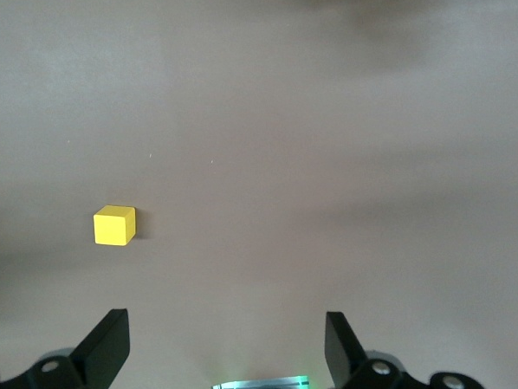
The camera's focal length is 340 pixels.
The yellow block is on the left or the right of the end effector?
=> left
How far does the hand have to reach forward to get level with the yellow block (cm)?
=> 35.5 cm
